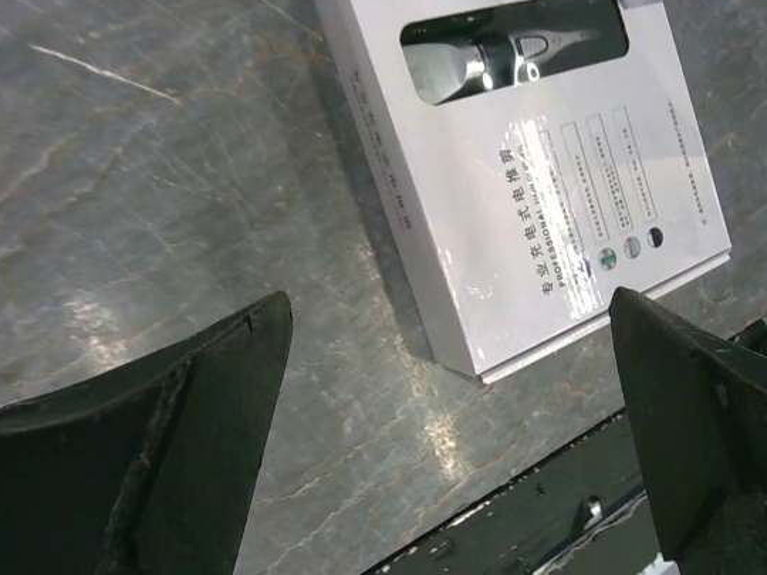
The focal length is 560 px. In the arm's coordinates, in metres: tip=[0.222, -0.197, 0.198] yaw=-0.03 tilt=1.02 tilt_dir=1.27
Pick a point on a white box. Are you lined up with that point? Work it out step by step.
White box: pixel (513, 277)
Where the gripper would land, going straight down: (322, 294)
Offset right in the image ≈ 0.093 m
Offset up in the image ≈ 0.009 m
Image right, in the arm's axes = (cos(yaw), sin(yaw)) = (cos(-0.03), sin(-0.03)) = (1.000, -0.030)
Image up, in the arm's axes = (-sin(yaw), cos(yaw)) = (0.030, 1.000)
Move = offset right * image right + offset up * image up = 0.093 * (1.000, -0.030) + 0.009 * (0.030, 1.000) = (0.093, 0.006) m
Target = tip + move = (0.222, -0.197) + (0.093, 0.006) = (0.315, -0.191) m
Distance to move = sqrt(0.093^2 + 0.006^2) = 0.093 m
Lined up (within 0.02 m)? 0.093 >= 0.02, so no
